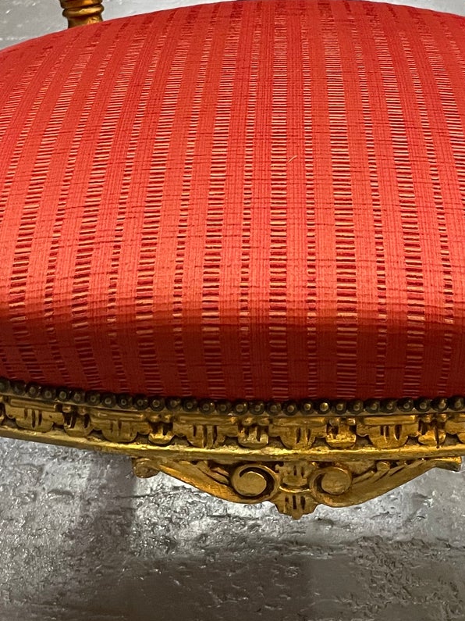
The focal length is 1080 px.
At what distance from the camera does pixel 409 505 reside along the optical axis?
1235mm

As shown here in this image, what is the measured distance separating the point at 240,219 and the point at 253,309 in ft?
0.22

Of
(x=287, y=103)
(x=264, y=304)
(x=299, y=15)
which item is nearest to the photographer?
(x=264, y=304)

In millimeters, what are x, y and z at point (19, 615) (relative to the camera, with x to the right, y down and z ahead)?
(-212, 301, 1111)

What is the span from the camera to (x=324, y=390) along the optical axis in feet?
2.48

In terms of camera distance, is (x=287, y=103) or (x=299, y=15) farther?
(x=299, y=15)

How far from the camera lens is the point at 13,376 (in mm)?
780

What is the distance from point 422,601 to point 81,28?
666 mm

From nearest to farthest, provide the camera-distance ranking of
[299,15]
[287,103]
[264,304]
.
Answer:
[264,304] < [287,103] < [299,15]

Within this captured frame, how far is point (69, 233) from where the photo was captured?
731 millimetres

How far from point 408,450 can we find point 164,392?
182 millimetres

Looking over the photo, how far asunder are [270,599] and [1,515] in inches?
13.0

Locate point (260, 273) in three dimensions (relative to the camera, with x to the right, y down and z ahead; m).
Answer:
(0.02, -0.02, 0.70)

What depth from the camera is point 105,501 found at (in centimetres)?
125

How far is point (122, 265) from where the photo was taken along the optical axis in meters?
0.71

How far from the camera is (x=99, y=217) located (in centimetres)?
74

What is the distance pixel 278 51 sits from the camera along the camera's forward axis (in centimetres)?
94

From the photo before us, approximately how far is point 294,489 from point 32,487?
1.79ft

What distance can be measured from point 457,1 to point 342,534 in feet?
6.95

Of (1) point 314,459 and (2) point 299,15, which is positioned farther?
(2) point 299,15

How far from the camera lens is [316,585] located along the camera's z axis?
3.70 ft

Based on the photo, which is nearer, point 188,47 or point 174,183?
point 174,183

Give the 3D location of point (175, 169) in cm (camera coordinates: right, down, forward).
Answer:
(-4, -10, 77)
